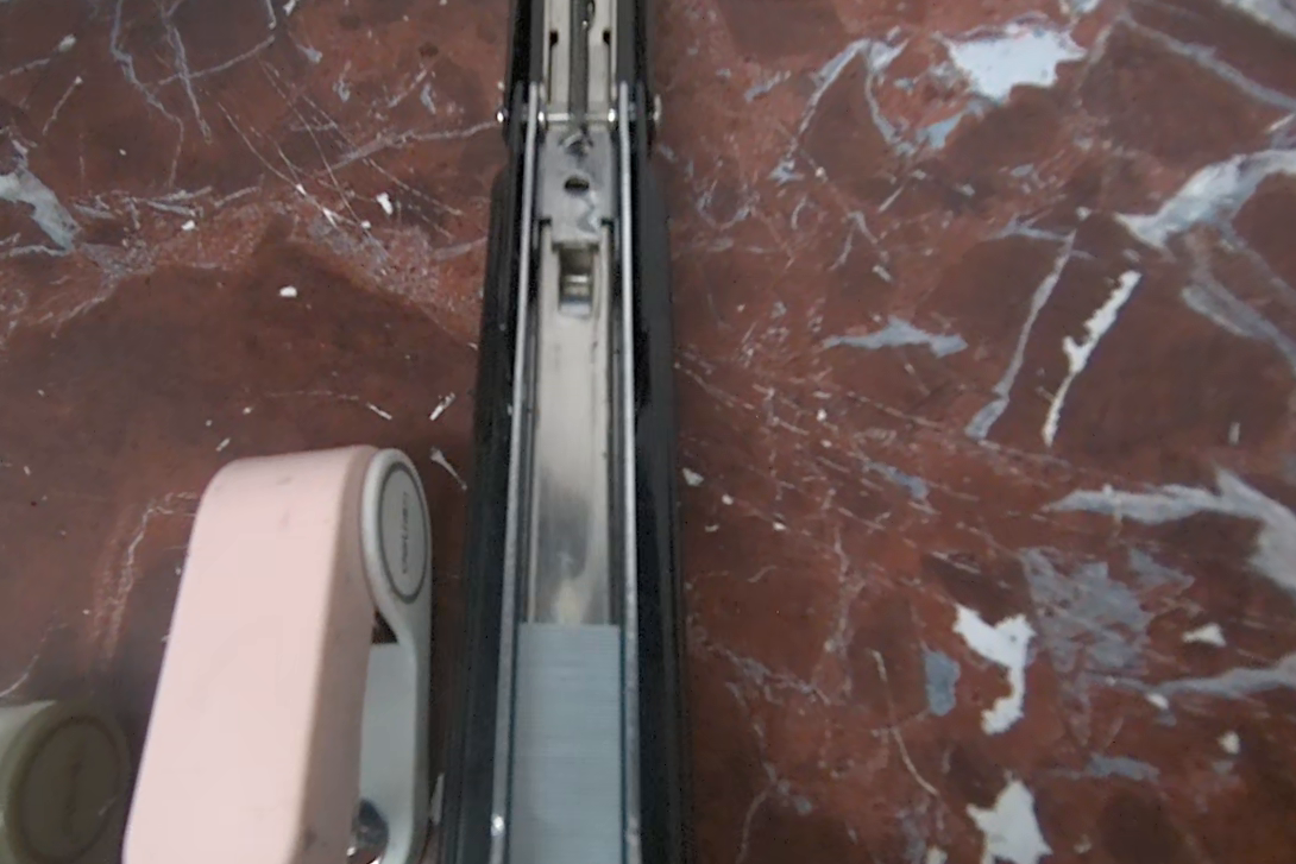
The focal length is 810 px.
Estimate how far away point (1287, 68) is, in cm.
13.7
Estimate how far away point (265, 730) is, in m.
0.095
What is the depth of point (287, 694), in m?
0.096
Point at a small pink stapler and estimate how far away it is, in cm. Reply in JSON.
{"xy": [283, 771], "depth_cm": 9.2}
